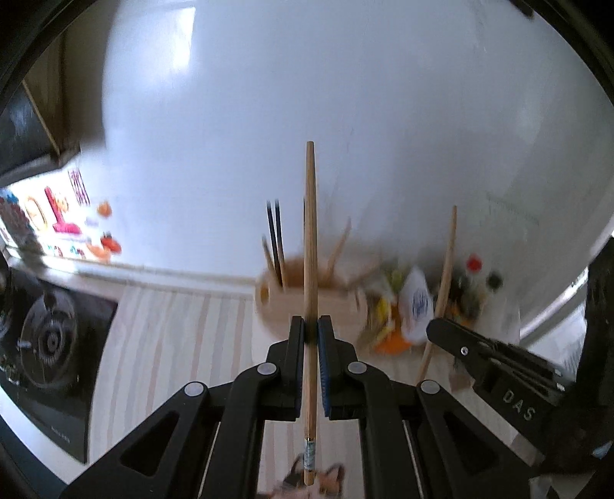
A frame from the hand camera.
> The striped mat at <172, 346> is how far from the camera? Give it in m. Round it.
around 0.36 metres
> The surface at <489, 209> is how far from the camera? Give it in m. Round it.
around 0.33 metres
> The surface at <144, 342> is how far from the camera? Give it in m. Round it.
around 0.35 metres
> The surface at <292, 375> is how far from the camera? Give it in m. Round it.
around 0.07 metres
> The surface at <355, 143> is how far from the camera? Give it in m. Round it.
around 0.26 metres
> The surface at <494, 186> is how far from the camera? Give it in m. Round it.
around 0.29 metres
